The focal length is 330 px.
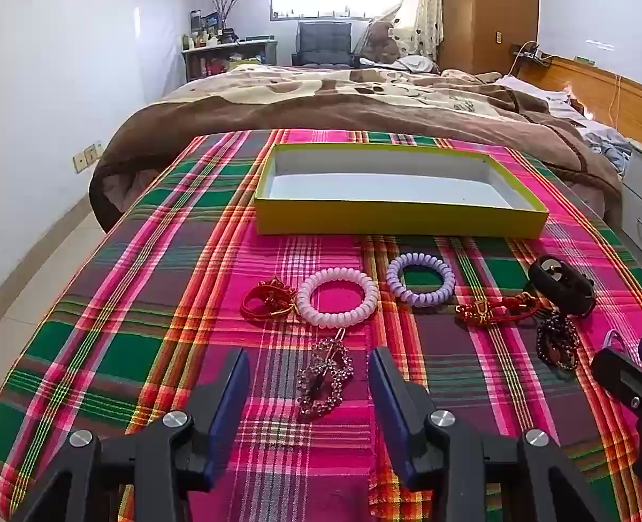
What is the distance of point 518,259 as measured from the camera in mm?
257

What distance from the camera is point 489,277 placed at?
0.239 meters

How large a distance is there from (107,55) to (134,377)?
6.616 ft

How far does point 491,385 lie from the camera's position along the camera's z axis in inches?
6.40

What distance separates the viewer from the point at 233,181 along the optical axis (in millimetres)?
367

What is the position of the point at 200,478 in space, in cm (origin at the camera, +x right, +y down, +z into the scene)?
(-2.7, 5.0, 6.0)

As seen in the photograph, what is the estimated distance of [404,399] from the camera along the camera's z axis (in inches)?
3.34

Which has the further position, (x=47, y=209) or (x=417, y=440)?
(x=47, y=209)

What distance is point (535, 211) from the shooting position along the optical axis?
0.855 ft

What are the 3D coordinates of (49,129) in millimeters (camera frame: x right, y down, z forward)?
(-1230, -616, 1027)

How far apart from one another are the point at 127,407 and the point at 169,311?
7.7 centimetres

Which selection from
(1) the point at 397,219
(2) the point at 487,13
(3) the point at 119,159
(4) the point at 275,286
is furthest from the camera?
(2) the point at 487,13

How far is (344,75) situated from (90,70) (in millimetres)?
1343

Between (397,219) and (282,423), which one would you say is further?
(397,219)

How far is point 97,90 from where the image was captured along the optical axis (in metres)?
1.306

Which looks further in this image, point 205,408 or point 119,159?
point 119,159

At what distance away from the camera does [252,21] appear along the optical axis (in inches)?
93.15

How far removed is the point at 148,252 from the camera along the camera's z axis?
257mm

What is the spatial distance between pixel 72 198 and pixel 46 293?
0.569 m

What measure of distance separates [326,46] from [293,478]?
3007mm

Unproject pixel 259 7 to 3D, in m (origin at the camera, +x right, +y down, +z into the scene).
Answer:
(-0.537, -2.302, 2.295)

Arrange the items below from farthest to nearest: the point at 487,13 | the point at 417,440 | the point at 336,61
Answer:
the point at 336,61 → the point at 487,13 → the point at 417,440

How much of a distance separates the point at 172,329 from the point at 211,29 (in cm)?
308.5
